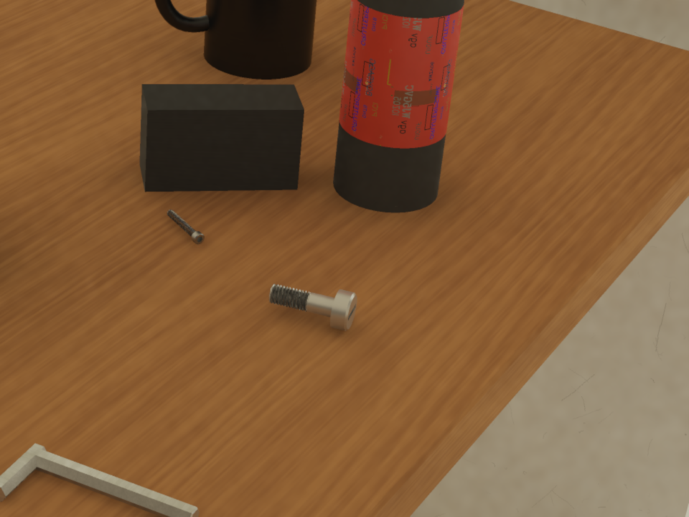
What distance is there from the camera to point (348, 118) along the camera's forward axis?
0.86m

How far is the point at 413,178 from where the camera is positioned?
86.5 cm

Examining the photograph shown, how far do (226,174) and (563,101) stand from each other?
0.863 ft

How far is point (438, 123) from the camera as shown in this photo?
33.74 inches

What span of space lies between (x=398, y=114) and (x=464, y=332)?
13.5cm

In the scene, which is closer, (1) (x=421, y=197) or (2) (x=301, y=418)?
(2) (x=301, y=418)

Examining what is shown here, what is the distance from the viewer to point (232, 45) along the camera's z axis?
3.290ft

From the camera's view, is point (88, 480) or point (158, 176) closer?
point (88, 480)

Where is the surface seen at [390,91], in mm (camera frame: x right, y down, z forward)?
(25, -88, 837)

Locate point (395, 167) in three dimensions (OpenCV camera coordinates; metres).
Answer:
(0.028, -0.049, 0.859)

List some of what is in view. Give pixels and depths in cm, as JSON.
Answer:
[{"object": "bolt", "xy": [186, 227], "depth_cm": 82.9}, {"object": "hex key", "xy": [91, 482], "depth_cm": 64.1}]

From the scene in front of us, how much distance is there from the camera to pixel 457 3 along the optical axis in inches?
32.49

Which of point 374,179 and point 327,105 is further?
point 327,105

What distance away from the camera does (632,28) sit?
3.891 feet

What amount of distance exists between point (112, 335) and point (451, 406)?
6.42 inches

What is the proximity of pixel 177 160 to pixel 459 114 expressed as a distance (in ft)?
0.70

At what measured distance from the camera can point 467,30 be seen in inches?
43.93

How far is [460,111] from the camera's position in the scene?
3.270 ft
